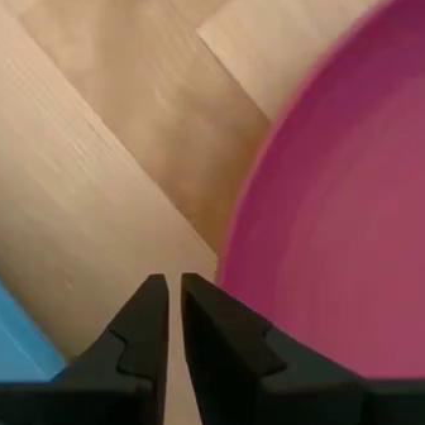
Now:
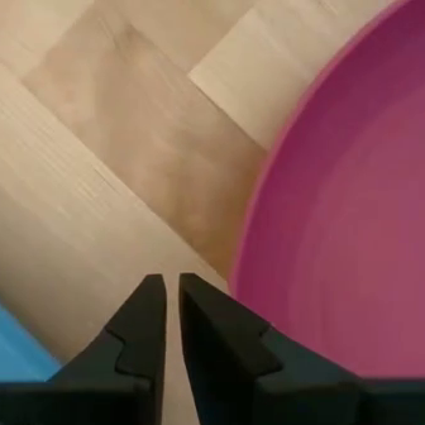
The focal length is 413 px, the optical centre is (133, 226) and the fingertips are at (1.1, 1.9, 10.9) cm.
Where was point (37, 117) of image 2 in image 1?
[33, 59]
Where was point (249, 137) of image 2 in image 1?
[254, 103]
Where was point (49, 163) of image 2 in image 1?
[43, 112]
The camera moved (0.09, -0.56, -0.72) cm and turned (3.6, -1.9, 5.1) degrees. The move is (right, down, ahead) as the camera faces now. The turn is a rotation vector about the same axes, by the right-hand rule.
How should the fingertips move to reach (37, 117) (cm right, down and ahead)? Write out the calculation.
Same point in image 1: (33, 59)
Lens distortion: small
Corrected for the turn = (33, 59) rotated by (-3.6, 1.9, -5.1) degrees = (37, 98)
Parallax in y = 98 − 117 = -19 px
Pixels from centre = 98 − 226 = -128 px
Depth = (focal length × move down − pixels from centre × move ahead) / parallax = (413 × (-0.56) − (-128) × (-0.72)) / (-19) = (-231.28 − 92.16) / (-19) = -323.44 / (-19) = 17.0 cm
Right of the camera = (x − centre x) × depth / focal length = (37 − 133) × 17.0 / 413 = -4.0 cm
Down from the camera = (y − centre y) × depth / focal length = (117 − 226) × 17.0 / 413 = -4.5 cm
From the fingertips = (right, down, depth) − fingertips = (-4.0, -4.5, 17.0) − (1.1, 1.9, 10.9) = (-5.1, -6.4, 6.1) cm
Would the fingertips close on that exact spot? no
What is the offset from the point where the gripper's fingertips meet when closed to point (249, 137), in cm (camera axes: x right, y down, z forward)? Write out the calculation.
Same point in image 1: (254, 103)
Lens distortion: small
Corrected for the turn = (254, 103) rotated by (-3.6, 1.9, -5.1) degrees = (257, 119)
Parallax in y = 119 − 137 = -18 px
Pixels from centre = 119 − 226 = -107 px
Depth = (focal length × move down − pixels from centre × move ahead) / parallax = (413 × (-0.56) − (-107) × (-0.72)) / (-18) = (-231.28 − 77.04) / (-18) = -308.32 / (-18) = 17.1 cm
Right of the camera = (x − centre x) × depth / focal length = (249 − 133) × 17.1 / 413 = 4.8 cm
Down from the camera = (y − centre y) × depth / focal length = (137 − 226) × 17.1 / 413 = -3.7 cm
From the fingertips = (right, down, depth) − fingertips = (4.8, -3.7, 17.1) − (1.1, 1.9, 10.9) = (3.7, -5.6, 6.2) cm
Would the fingertips close on that exact spot? no
